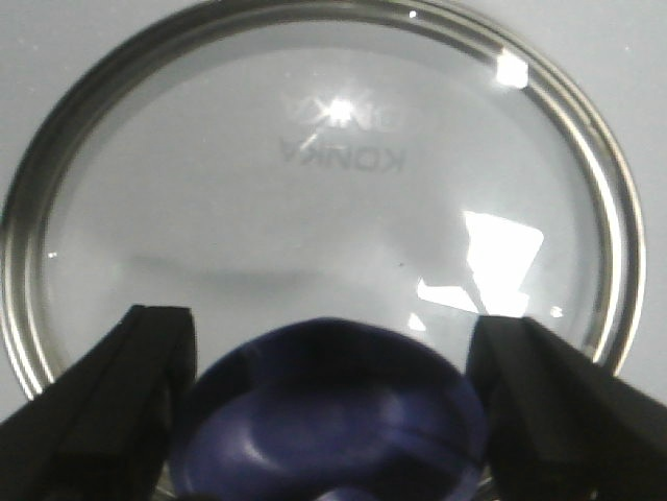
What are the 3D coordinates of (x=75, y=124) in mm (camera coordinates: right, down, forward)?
(-67, -27, 134)

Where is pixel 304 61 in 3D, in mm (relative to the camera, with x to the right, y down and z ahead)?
(-8, -42, 130)

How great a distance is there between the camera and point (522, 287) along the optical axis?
0.505 feet

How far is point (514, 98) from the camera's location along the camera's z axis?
13.5 centimetres

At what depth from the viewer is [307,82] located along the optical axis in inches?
5.21

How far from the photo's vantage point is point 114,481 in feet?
0.229

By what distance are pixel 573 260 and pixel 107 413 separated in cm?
12.9

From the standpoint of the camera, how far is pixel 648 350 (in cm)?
16.2

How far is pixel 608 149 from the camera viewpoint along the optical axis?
138 mm

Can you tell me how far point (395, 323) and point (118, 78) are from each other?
0.103m

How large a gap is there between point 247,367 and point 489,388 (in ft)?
0.145

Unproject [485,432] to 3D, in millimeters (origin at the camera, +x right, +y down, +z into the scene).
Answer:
(26, 36, 90)

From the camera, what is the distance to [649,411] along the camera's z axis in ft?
0.237

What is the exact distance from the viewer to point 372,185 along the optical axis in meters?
0.142

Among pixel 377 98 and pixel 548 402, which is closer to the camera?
pixel 548 402

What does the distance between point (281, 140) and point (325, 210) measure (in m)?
0.023

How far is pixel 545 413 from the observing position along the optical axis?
80 mm

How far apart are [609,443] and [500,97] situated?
0.090m

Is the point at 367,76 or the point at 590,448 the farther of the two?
the point at 367,76

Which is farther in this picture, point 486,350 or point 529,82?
point 529,82

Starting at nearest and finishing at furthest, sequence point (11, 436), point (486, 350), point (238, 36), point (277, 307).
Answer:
1. point (11, 436)
2. point (486, 350)
3. point (238, 36)
4. point (277, 307)

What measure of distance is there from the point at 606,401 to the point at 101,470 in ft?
0.233

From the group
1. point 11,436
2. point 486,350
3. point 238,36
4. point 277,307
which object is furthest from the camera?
point 277,307
